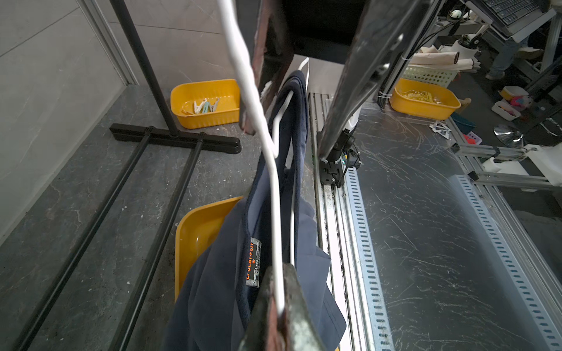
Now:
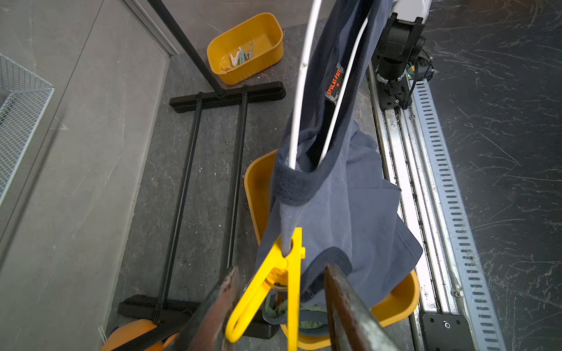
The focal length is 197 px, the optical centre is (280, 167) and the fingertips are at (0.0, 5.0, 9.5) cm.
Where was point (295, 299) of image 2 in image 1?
out of view
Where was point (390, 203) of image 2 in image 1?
[320, 272]
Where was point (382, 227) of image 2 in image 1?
[312, 297]
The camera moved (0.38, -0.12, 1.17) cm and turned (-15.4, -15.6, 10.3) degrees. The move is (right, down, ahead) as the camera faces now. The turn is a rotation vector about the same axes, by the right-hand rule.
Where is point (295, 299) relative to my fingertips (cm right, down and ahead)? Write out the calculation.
In image 1: out of view, so can't triangulate
Depth ≈ 8.4 cm
Right of the camera ≈ 0.6 cm
Down from the camera ≈ 5.3 cm
From the fingertips = (right, down, depth) - fingertips = (0.6, 5.3, 8.4) - (0.0, 5.0, 9.5) = (0.6, 0.3, -1.1) cm
If I closed now, would that point be between the fingertips? yes
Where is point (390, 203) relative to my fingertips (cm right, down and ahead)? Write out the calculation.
In image 1: (320, 272)
Lens distortion: small
Without the rotation = (320, 272) rotated by (15.4, 15.6, -10.3) degrees = (388, 205)
Disparity in x = 388 - 390 = -2 px, too small to triangulate
Depth ≈ 30.4 cm
Right of the camera ≈ 17.0 cm
Down from the camera ≈ 5.2 cm
From the fingertips = (right, down, depth) - fingertips = (17.0, 5.2, 30.4) - (0.0, 5.0, 9.5) = (17.0, 0.2, 20.9) cm
If I closed now, would that point be between the fingertips? no
